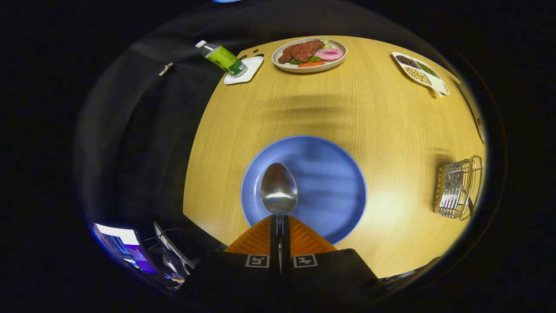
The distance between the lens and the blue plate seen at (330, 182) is 21.9 cm.
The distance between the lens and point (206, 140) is 38.8 cm.
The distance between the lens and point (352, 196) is 19.5 cm.
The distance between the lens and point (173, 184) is 65.0 cm.
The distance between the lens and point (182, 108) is 60.6 cm.
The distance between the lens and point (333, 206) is 20.8 cm.
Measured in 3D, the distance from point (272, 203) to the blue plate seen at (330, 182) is 11.2 cm.
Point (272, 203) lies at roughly 15.2 cm from the camera.
